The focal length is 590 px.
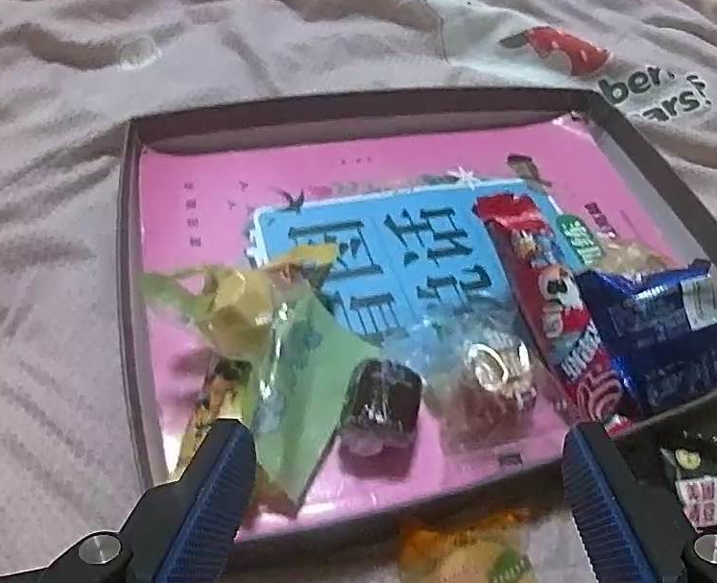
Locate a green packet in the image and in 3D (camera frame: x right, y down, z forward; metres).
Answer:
(297, 387), at (-0.023, 0.035, 0.216)

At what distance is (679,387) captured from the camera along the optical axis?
22.2cm

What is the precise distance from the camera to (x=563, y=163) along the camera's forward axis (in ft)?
1.15

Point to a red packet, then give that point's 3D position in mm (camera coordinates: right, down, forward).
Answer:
(551, 310), at (77, 8, 229)

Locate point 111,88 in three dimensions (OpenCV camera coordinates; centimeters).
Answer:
(-16.4, -13.1, 35.0)

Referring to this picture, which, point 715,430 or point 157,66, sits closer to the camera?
point 715,430

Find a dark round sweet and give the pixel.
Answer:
[380,401]

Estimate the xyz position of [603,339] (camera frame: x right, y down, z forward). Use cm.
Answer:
(10.4, 2.1, 23.7)

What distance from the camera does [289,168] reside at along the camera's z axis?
321 millimetres

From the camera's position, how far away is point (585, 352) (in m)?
0.22

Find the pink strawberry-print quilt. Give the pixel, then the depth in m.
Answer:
[42,80], 0.343 m

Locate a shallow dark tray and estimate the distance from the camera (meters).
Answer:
(657, 185), 0.329 meters

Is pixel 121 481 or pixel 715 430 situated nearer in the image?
pixel 121 481

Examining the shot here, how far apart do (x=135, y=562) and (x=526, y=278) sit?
0.19m

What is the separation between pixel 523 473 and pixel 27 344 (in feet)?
0.70

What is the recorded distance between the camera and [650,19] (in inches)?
19.82

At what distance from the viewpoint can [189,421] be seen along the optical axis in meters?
0.21

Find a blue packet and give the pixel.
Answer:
[666,334]

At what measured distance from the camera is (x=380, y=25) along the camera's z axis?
423 millimetres

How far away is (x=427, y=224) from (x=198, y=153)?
0.13 metres

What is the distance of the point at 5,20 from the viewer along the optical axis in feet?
1.25

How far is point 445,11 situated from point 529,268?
0.898ft

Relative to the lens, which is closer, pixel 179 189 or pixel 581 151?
pixel 179 189
